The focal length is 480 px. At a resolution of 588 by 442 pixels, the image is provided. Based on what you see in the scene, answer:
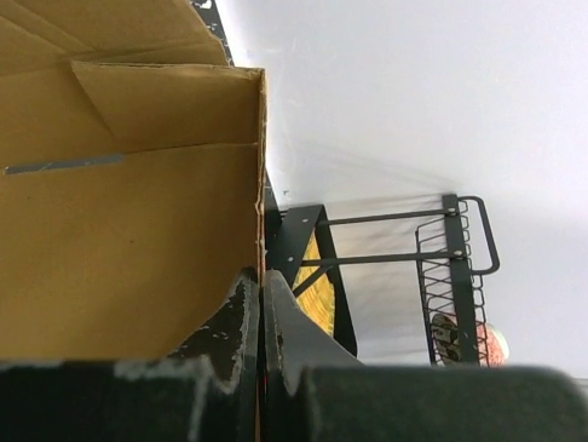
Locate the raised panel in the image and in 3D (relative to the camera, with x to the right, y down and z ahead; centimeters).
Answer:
(224, 210), at (-2.8, -0.4, 19.0)

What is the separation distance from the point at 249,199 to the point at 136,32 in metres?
0.080

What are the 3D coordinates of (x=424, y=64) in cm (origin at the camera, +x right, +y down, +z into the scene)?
(14.9, -18.0, 55.1)

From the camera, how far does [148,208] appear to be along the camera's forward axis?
0.639 ft

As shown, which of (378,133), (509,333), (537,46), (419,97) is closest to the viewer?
(537,46)

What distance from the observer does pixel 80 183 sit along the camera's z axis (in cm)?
20.1

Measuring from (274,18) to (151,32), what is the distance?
0.478 m

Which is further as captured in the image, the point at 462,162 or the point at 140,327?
the point at 462,162

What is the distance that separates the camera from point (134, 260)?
19.0 centimetres

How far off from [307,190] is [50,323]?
20.13 inches

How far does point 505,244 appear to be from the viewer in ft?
2.099

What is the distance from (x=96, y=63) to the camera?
0.137 m

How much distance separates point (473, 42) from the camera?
52.6 cm

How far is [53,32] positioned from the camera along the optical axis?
12.0 centimetres

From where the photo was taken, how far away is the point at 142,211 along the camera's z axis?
0.639 ft

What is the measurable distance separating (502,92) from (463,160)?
0.298 ft

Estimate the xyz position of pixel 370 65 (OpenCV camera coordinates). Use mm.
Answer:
(91, -184, 567)

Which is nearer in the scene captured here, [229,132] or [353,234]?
[229,132]
